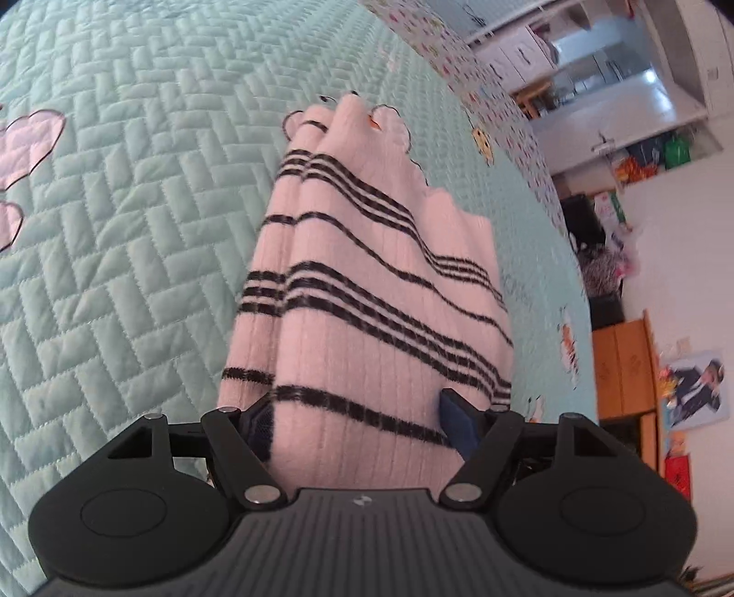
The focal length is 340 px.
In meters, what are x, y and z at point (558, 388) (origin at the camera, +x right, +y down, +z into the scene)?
(0.323, 0.128, 0.483)

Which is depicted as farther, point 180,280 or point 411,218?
point 411,218

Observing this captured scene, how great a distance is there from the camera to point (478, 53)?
5.165 ft

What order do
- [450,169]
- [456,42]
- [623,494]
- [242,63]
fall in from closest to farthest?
[623,494] < [242,63] < [450,169] < [456,42]

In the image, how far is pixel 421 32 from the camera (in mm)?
597

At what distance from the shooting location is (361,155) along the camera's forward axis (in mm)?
202

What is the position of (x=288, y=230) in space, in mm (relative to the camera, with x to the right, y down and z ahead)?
(-38, -41, 169)

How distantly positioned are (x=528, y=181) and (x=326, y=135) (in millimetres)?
752

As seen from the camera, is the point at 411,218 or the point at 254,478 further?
the point at 411,218

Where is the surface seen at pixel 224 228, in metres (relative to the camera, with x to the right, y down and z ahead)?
(-0.072, -0.043, 0.165)

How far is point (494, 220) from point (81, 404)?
495mm

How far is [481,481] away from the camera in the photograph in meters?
0.062

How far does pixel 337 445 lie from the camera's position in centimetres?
11.5

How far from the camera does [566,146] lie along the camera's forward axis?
208.2 cm

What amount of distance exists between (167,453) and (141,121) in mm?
175

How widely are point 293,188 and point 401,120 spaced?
235 mm

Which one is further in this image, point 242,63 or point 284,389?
point 242,63

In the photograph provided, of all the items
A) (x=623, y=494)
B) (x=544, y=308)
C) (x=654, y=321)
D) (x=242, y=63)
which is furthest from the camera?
(x=654, y=321)

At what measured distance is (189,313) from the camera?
141 millimetres

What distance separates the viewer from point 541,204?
0.787 m

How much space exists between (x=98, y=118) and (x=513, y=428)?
23.5 cm

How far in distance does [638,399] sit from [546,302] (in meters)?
0.983

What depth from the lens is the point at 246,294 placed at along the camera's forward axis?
0.509ft
